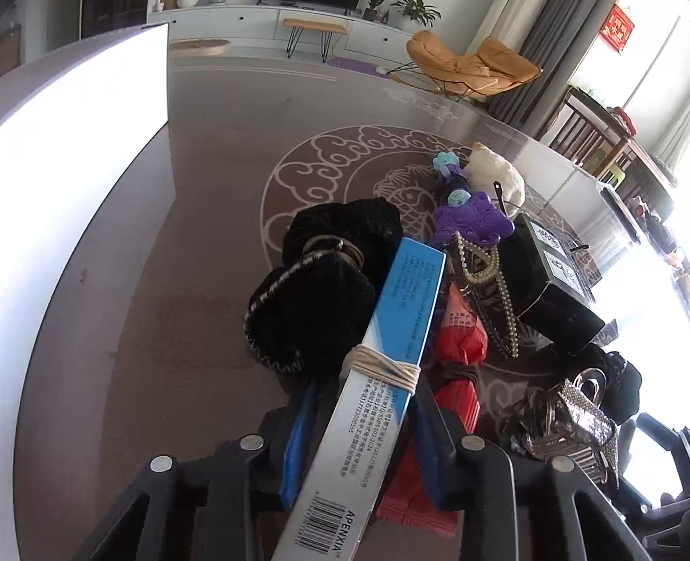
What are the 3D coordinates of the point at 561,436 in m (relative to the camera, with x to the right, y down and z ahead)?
(0.093, 0.065, 0.096)

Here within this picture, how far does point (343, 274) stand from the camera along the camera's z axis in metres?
0.10

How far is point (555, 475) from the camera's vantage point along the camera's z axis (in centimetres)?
5.4

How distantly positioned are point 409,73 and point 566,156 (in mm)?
1326

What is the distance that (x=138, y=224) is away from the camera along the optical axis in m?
0.14

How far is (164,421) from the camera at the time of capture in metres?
0.10

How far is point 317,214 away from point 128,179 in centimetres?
14.2

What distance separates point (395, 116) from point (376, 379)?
0.31 metres

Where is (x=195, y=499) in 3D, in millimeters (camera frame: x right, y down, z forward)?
(-41, 57, 60)

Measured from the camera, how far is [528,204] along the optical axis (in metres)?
0.28

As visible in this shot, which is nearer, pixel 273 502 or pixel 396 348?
pixel 273 502

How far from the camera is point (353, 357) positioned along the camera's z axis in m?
0.10

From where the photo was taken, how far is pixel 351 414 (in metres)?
0.09

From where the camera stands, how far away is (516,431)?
0.11 m

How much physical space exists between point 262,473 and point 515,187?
263 millimetres

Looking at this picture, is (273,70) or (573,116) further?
(573,116)

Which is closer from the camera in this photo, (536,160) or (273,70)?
(273,70)

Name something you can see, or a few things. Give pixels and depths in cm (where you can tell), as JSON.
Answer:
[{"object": "black fabric pouch", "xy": [316, 305], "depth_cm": 10.5}, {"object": "red packet", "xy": [459, 345], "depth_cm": 12.1}, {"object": "twine wrap", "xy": [384, 367], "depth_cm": 9.6}, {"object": "pearl string", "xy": [497, 279]}, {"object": "long blue-and-white box", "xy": [367, 410], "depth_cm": 8.8}]
